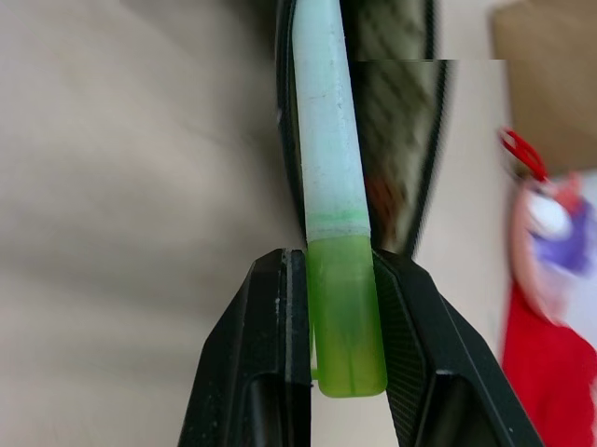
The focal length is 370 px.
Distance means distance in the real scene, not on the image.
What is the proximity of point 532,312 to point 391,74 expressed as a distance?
1.434 ft

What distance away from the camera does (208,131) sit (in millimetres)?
160

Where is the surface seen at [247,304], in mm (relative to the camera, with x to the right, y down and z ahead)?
(-9, 15, 69)

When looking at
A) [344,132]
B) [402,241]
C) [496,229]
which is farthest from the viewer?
[496,229]

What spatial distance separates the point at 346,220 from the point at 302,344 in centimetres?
3.7

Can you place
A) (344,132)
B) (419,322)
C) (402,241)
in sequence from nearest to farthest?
(419,322) → (344,132) → (402,241)

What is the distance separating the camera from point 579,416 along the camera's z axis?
0.420m

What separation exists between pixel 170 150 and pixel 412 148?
93 millimetres

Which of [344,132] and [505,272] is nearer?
[344,132]

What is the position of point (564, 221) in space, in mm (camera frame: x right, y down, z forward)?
(338, -2, 454)

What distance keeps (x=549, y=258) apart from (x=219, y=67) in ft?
1.528

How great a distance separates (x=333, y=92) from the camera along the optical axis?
100 mm

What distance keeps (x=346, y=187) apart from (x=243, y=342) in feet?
0.158

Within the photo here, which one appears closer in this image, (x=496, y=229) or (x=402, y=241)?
(x=402, y=241)

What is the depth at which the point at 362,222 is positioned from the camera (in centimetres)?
9.2

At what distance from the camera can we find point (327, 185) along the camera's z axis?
94 millimetres

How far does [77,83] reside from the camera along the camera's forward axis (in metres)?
0.125

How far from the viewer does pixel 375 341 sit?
0.080 m

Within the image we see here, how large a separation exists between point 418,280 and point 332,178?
33 millimetres

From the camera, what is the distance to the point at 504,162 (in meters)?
0.466

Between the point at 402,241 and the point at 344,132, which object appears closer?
the point at 344,132

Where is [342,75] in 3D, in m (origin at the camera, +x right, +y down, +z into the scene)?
(0.014, -0.041, 0.102)

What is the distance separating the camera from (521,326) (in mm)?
424
